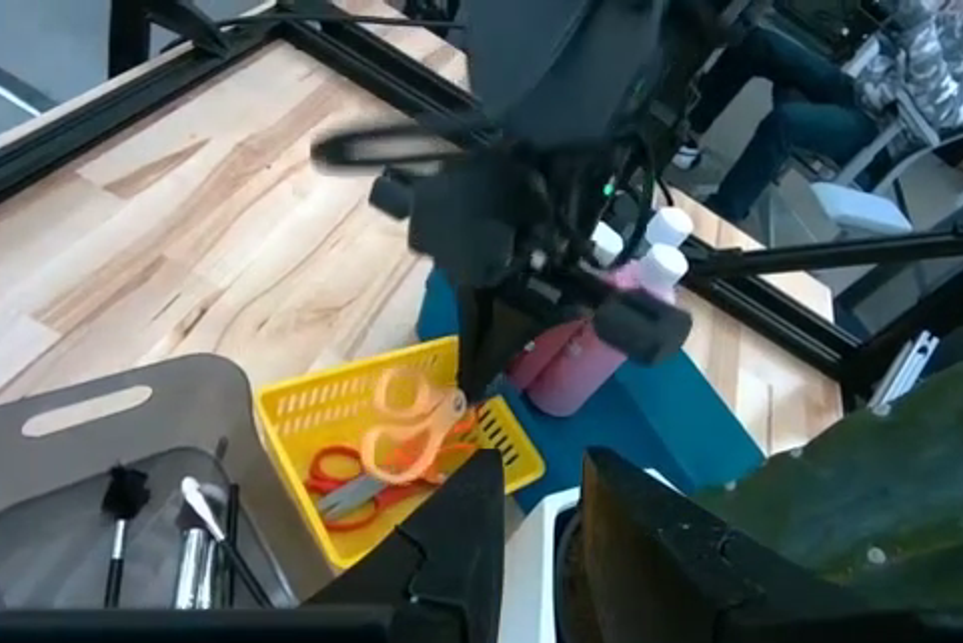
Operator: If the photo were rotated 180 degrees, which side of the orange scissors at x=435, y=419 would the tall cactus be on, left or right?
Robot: left
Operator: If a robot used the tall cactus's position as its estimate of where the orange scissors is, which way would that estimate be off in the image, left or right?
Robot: right
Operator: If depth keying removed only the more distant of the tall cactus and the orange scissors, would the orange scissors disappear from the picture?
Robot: yes
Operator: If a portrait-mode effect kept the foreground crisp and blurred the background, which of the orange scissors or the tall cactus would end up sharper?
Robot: the tall cactus
